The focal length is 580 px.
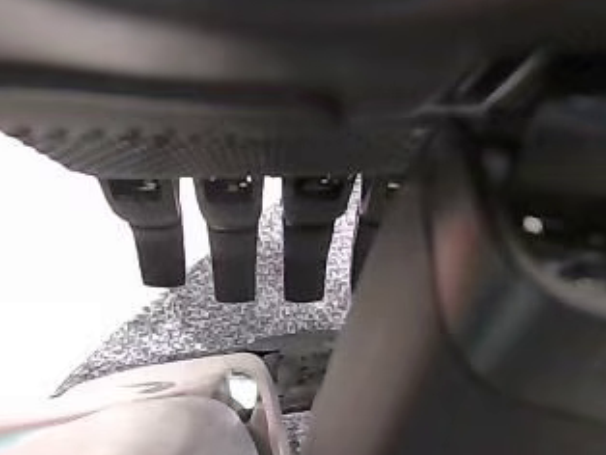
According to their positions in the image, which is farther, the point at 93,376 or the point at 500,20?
the point at 93,376

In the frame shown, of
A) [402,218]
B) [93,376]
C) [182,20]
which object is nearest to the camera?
[182,20]

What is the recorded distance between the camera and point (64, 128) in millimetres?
70

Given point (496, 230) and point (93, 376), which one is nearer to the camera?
point (496, 230)

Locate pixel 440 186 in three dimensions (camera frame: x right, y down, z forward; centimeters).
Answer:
(1.5, -0.4, 6.7)

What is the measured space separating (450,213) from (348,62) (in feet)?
0.064

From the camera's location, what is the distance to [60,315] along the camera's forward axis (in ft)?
1.611

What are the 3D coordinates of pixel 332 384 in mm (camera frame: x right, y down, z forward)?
(5, 25, 90)

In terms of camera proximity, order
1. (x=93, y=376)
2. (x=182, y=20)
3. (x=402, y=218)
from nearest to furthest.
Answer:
(x=182, y=20), (x=402, y=218), (x=93, y=376)

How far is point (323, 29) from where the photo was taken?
0.180 ft

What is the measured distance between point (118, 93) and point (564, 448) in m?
0.064

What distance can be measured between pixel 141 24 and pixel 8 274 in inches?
20.15

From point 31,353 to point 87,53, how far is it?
49.2cm

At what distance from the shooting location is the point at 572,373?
2.53 inches

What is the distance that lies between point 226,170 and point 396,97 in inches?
1.22

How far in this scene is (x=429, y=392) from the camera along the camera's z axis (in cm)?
7.2

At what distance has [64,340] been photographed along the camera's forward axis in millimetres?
485

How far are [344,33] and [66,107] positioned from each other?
0.099ft

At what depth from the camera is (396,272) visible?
75 millimetres

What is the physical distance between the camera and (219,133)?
71mm

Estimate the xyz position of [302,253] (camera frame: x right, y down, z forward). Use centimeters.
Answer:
(0.0, 0.8, 17.2)

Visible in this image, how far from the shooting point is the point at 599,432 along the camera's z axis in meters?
0.068
